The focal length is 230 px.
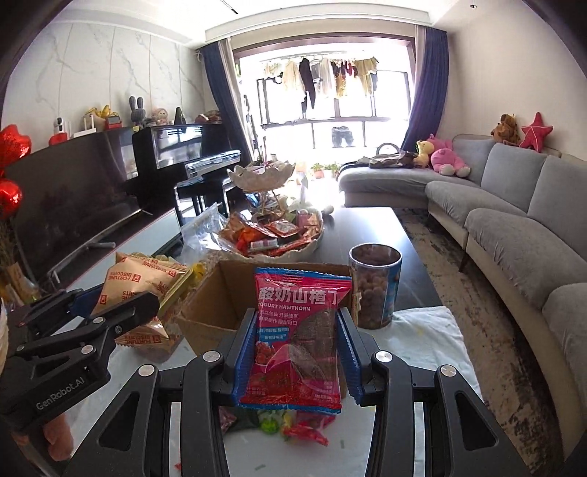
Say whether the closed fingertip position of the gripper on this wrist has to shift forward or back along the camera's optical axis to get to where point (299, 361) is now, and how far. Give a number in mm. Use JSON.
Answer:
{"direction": "back", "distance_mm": 33}

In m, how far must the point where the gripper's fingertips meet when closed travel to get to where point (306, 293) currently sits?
0.027

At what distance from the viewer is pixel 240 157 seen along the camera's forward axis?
2476 mm

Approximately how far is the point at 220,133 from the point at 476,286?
2934 mm

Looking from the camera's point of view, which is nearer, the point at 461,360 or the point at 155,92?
the point at 461,360

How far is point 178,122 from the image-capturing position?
1.659 m

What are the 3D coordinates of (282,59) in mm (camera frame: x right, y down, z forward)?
(-217, -2827, 2397)

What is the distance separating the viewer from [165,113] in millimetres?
1607

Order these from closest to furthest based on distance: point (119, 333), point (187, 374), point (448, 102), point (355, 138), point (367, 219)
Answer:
point (187, 374), point (119, 333), point (367, 219), point (448, 102), point (355, 138)

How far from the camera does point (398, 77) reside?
8.020 feet

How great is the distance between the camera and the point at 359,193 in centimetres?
182.9

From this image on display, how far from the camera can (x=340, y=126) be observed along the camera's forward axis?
3562 mm

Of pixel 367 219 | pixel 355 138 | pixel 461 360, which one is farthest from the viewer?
pixel 355 138

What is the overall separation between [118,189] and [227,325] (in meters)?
1.745

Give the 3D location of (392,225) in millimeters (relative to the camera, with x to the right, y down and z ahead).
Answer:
(371, -105, 825)

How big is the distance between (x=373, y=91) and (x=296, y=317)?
11.946ft

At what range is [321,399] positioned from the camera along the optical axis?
9.1 cm

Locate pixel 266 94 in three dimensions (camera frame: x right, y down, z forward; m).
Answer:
(-0.563, -2.907, 3.400)

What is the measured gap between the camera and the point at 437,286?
1.054m

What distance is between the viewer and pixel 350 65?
2.328m

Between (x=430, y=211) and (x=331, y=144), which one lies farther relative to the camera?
(x=331, y=144)

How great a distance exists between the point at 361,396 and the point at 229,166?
2487 millimetres

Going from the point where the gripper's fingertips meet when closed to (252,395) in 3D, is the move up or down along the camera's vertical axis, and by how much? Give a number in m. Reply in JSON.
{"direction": "down", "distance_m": 0.030}

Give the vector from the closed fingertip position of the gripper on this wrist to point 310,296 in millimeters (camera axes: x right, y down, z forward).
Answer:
(6, -15, -21)

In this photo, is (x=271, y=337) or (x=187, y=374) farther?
(x=271, y=337)

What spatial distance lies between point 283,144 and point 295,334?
431.9 centimetres

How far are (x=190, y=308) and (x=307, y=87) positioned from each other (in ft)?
10.747
